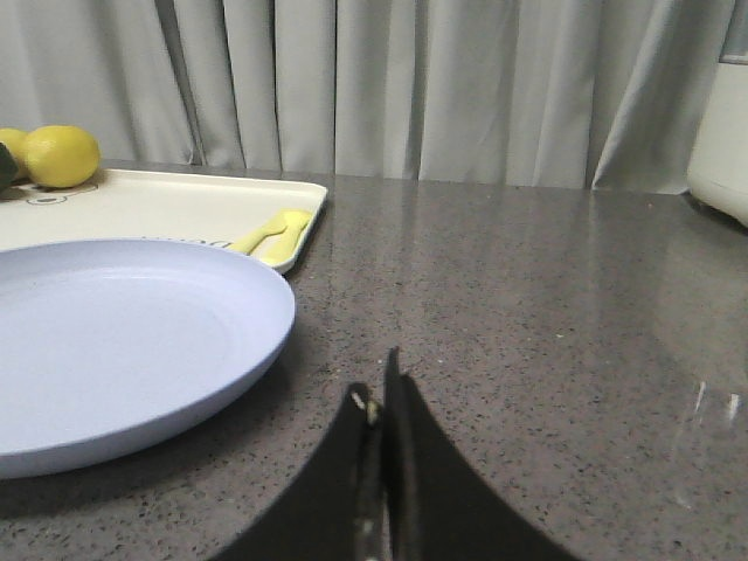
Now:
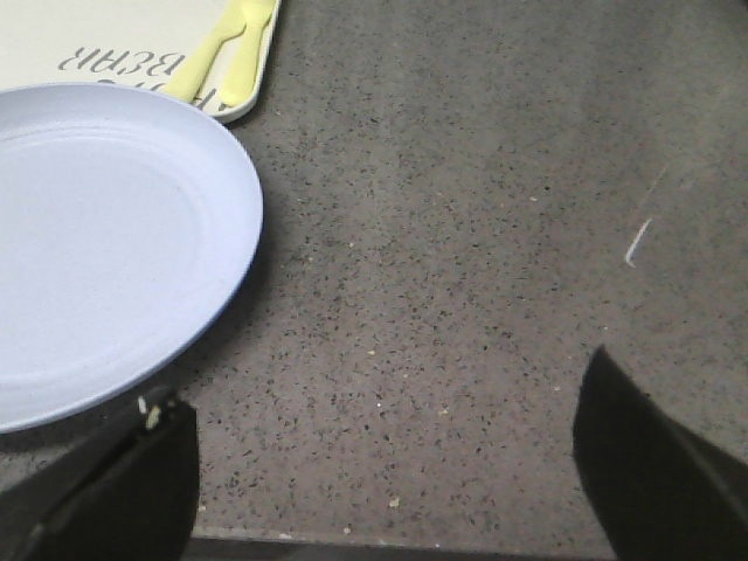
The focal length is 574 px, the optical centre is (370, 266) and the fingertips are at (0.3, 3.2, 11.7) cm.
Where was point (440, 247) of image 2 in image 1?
[470, 366]
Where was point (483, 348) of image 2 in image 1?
[528, 446]
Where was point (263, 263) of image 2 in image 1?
[290, 373]
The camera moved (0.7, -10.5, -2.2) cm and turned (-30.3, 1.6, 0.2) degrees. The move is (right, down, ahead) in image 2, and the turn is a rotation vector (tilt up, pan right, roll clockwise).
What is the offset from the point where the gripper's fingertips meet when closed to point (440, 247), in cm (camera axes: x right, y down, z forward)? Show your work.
Match in image 1: (470, 366)
Lens distortion: small
Corrected for the turn = (470, 366) rotated by (30.3, -1.6, -0.2) degrees = (458, 52)
Disparity in y = 52 - 247 = -195 px
Pixels from centre = 52 - 266 = -214 px
Depth = (focal length * move down - pixels from centre * move ahead) / disparity = (574 * (-10.5) - (-214) * (-2.2)) / (-195) = (-6027 - 470.8) / (-195) = -6497.8 / (-195) = 33.3 cm
Right of the camera = (x - centre x) * depth / focal length = (440 - 370) * 33.3 / 574 = 4.1 cm
Down from the camera = (y - centre y) * depth / focal length = (247 - 266) * 33.3 / 574 = -1.1 cm
Offset = (right, down, depth) - fingertips = (4.1, -1.1, 33.3) - (0.3, 3.2, 11.7) = (3.8, -4.3, 21.6) cm
If I closed now, would that point be between the fingertips? no
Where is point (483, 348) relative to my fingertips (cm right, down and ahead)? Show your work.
Match in image 1: (528, 446)
Lens distortion: small
Corrected for the turn = (528, 446) rotated by (30.3, -1.6, -0.2) degrees = (508, 134)
Disparity in y = 134 - 348 = -214 px
Pixels from centre = 134 - 266 = -132 px
Depth = (focal length * move down - pixels from centre * move ahead) / disparity = (574 * (-10.5) - (-132) * (-2.2)) / (-214) = (-6027 - 290.4) / (-214) = -6317.4 / (-214) = 29.5 cm
Right of the camera = (x - centre x) * depth / focal length = (483 - 370) * 29.5 / 574 = 5.8 cm
Down from the camera = (y - centre y) * depth / focal length = (348 - 266) * 29.5 / 574 = 4.2 cm
Offset = (right, down, depth) - fingertips = (5.8, 4.2, 29.5) - (0.3, 3.2, 11.7) = (5.5, 1.0, 17.8) cm
If I closed now, would that point be between the fingertips? no
